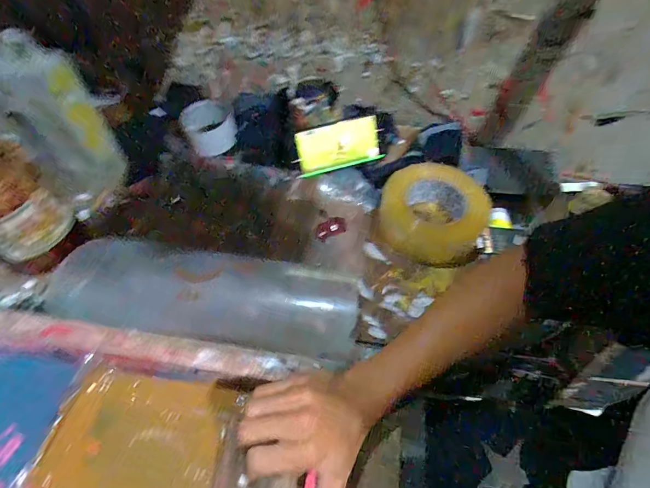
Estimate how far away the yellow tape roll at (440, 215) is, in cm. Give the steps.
Edge pixels: (375, 215), (491, 214)
True size ≈ 16.8 cm
Size in the image = √((491 - 375)² + (215 - 214)²) = 116 px
Focal length ≈ 370 px
Distance = focal length × true size / size in the image = 370 × 16.8 / 116 = 53.6 cm
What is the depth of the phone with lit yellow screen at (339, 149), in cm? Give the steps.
Edge pixels: (297, 155), (378, 135)
True size ≈ 13.2 cm
Size in the image = √((378 - 297)² + (155 - 135)²) = 83 px
Distance = focal length × true size / size in the image = 370 × 13.2 / 83 = 58.8 cm
